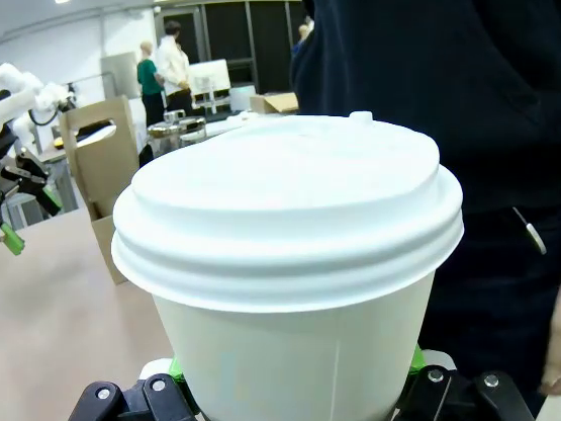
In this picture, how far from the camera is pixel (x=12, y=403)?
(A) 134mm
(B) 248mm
(B)

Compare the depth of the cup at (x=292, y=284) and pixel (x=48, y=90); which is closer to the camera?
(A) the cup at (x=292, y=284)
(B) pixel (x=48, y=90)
(A)

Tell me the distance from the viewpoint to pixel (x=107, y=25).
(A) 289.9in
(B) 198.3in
(B)

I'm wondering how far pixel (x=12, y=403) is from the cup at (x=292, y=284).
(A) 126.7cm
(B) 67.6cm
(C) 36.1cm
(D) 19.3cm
(C)

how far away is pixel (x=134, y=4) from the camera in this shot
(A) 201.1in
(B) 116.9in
(A)

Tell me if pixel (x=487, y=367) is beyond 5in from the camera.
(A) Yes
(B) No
(A)

